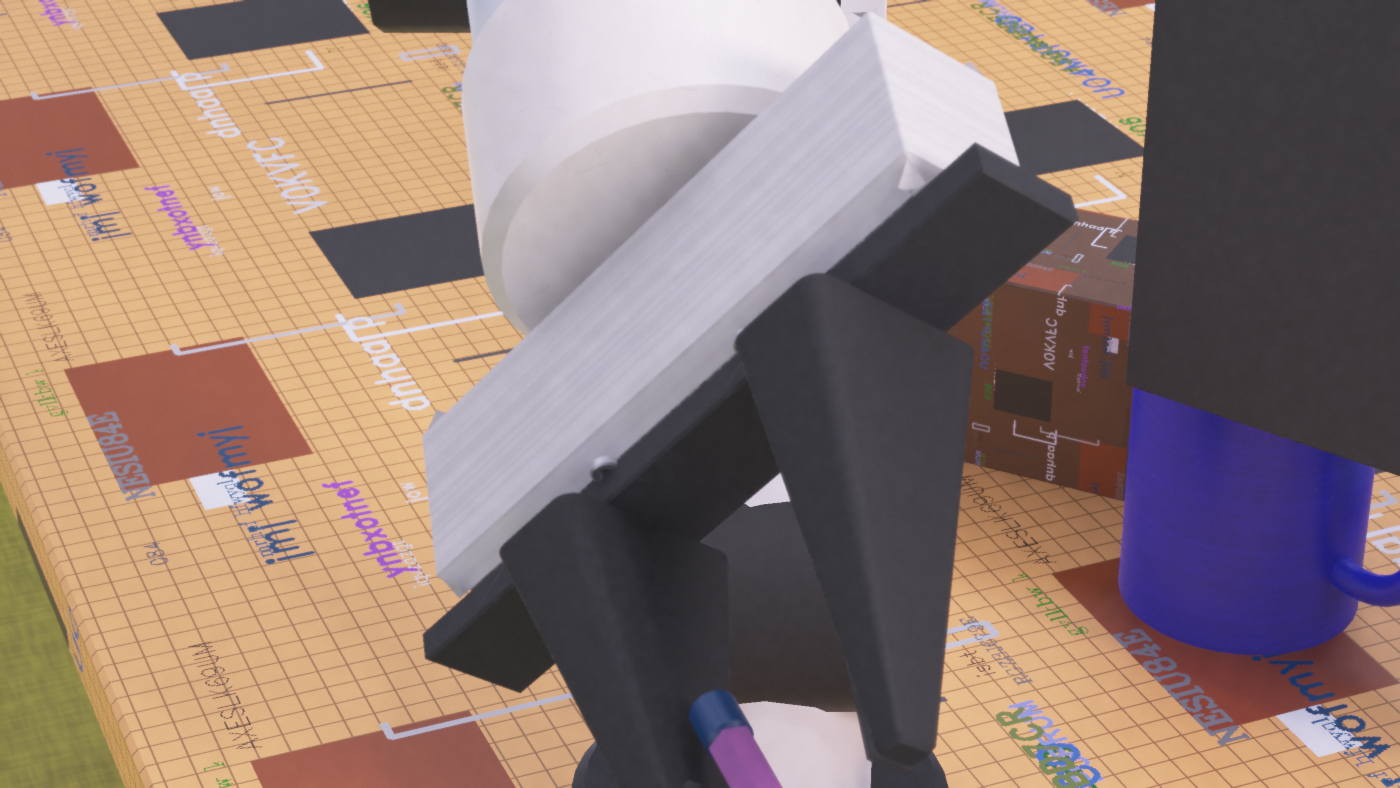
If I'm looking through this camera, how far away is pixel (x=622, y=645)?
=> 16.7 inches.
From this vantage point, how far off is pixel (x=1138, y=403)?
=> 35.5 inches.
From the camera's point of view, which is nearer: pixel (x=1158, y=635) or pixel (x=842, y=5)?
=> Pixel (x=842, y=5).
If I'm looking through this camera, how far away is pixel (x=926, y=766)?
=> 31.4 inches.
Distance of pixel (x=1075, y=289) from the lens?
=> 38.2 inches.
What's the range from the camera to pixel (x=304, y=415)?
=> 41.2 inches.
